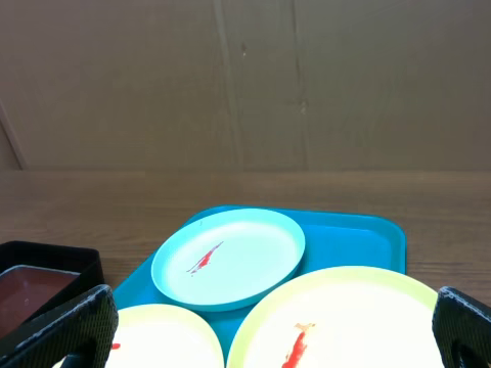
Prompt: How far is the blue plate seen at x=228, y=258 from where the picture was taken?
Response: 417 millimeters

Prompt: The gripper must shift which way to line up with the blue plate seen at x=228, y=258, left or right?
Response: left

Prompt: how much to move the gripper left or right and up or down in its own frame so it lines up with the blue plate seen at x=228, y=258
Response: 58 millimeters left, then 188 millimeters down

